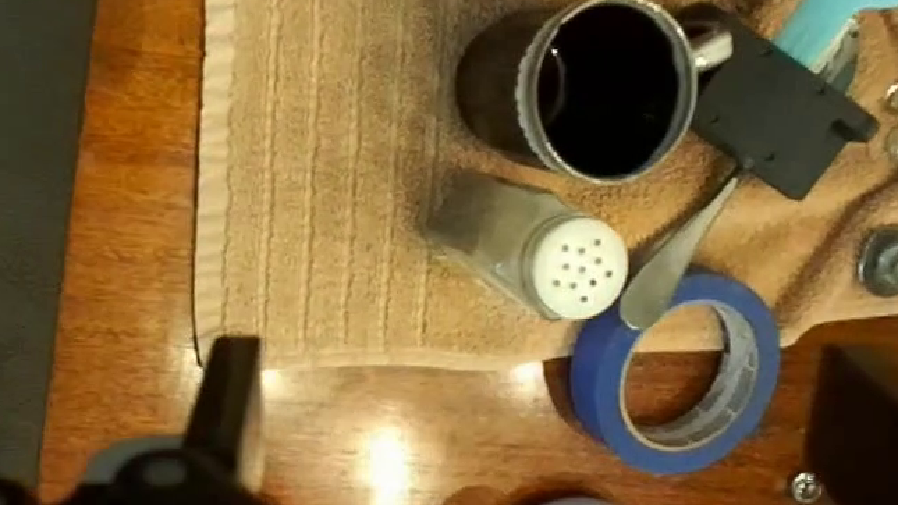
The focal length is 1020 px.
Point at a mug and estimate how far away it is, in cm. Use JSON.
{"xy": [575, 74], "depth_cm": 46.8}
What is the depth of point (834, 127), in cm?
46.7
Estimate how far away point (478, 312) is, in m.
0.49
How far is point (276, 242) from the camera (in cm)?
45.6
